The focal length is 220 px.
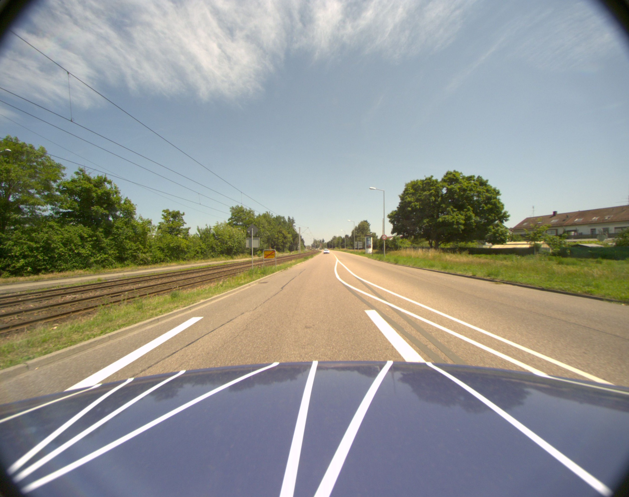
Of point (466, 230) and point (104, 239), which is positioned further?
point (466, 230)

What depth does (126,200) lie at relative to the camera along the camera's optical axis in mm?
20919

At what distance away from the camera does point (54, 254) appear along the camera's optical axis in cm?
1546

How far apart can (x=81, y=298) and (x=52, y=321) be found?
3.27 m

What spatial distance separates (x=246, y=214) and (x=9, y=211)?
3688 centimetres

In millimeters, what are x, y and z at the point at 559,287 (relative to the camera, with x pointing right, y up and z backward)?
(8856, -1341, -8035)

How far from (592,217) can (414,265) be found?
2549 inches

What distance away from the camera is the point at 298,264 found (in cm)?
2361

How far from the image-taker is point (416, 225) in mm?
40613

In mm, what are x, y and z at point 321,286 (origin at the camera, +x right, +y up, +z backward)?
(245, -1600, -9805)

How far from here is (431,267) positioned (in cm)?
1545

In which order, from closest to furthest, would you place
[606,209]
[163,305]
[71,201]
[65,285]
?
[163,305] < [65,285] < [71,201] < [606,209]

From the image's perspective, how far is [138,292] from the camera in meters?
9.57

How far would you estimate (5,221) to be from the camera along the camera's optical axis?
44.1 feet

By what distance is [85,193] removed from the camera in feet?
56.4

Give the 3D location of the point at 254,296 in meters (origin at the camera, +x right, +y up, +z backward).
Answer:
(-2.27, -1.69, -8.25)

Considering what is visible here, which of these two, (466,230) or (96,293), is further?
(466,230)

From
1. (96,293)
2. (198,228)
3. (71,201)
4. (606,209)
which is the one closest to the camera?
(96,293)

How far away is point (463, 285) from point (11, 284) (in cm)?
2465

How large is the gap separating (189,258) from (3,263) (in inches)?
660

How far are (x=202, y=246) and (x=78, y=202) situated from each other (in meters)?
14.9

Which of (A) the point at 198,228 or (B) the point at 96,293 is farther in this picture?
(A) the point at 198,228

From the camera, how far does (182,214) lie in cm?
2961
